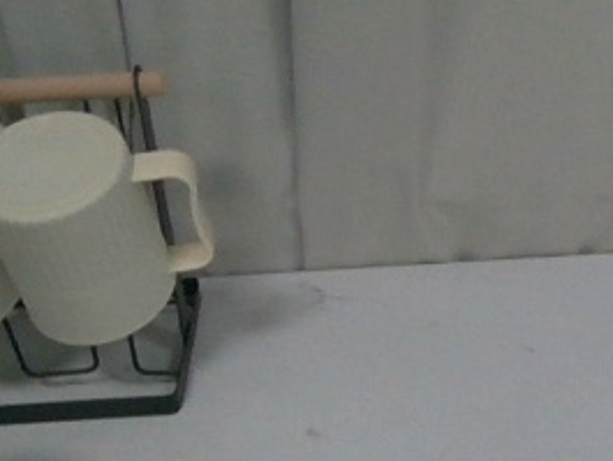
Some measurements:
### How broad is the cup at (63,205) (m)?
Around 0.101 m.

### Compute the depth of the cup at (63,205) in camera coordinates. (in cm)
Around 41.9 cm.

